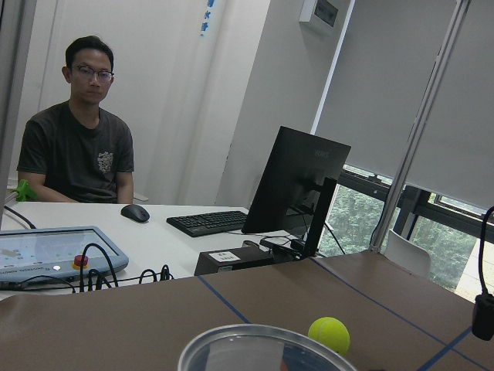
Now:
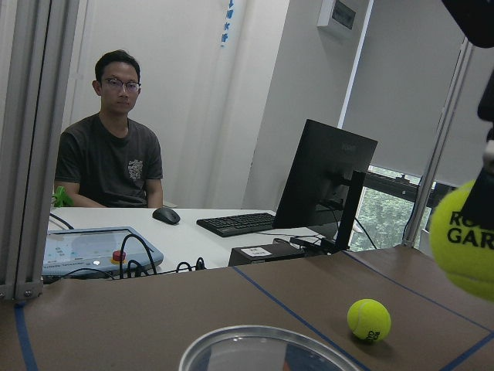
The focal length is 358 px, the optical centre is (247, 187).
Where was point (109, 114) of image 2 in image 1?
[79, 103]
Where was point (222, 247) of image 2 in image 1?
[191, 249]
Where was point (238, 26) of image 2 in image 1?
[219, 15]
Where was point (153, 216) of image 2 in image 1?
[122, 213]
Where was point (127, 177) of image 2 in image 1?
[97, 169]
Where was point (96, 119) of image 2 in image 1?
[65, 108]
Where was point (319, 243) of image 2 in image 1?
[288, 244]
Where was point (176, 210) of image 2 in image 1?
[146, 207]
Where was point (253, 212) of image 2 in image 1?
[225, 209]
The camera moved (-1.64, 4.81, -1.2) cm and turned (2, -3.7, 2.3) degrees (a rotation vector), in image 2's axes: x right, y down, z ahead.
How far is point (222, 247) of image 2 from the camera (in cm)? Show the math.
Match in image 1: (191, 249)
Lens distortion: small
Without the rotation = (191, 249) rotated by (-2, 3.7, -2.3) degrees = (217, 263)
Parallax in y = 263 − 247 = 16 px
Pixels from centre = 263 − 187 = 76 px
Depth = (focal length × move down − pixels from centre × move ahead) ÷ parallax = (358 × 4.81 − 76 × (-1.2)) ÷ 16 = (1721.98 − (-91.2)) ÷ 16 = 1813.18 ÷ 16 = 113.3 cm
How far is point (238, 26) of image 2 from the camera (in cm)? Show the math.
Match in image 1: (219, 15)
Lens distortion: small
Without the rotation = (219, 15) rotated by (-2, 3.7, -2.3) degrees = (236, 31)
Parallax in y = 31 − 26 = 5 px, too small to triangulate
Depth ≈ 255.8 cm
